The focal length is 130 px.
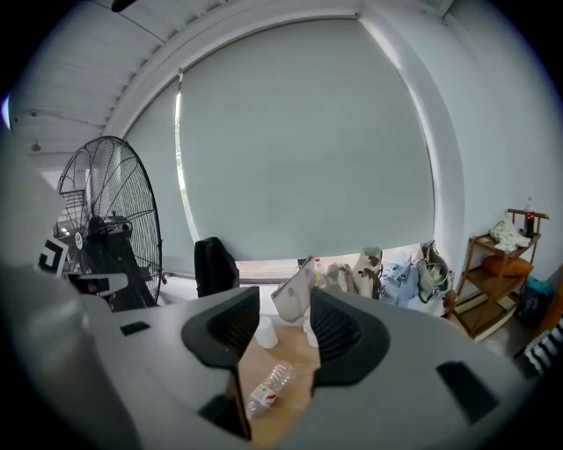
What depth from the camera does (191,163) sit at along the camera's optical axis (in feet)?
2.693

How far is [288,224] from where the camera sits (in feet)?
2.517

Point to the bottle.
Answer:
[266,390]

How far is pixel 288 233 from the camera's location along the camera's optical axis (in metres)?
0.780

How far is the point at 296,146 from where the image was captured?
0.654 m

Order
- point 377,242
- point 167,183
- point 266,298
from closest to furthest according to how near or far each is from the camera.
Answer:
1. point 377,242
2. point 266,298
3. point 167,183

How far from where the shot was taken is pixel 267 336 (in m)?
0.411

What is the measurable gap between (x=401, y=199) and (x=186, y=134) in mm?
1536

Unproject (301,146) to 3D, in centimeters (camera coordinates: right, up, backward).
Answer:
(8.6, 42.0, -65.0)

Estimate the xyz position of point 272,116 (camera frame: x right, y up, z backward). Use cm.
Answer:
(-7.4, 62.2, -63.8)

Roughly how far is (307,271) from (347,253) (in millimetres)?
256

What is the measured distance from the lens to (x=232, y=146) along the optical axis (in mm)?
728

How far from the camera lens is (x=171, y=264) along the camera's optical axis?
111.7 cm

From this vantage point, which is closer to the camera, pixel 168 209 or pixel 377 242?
pixel 377 242

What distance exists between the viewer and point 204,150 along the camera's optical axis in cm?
77.7

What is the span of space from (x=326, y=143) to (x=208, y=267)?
0.992 m

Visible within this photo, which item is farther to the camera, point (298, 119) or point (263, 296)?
point (263, 296)

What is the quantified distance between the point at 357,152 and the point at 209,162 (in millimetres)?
911
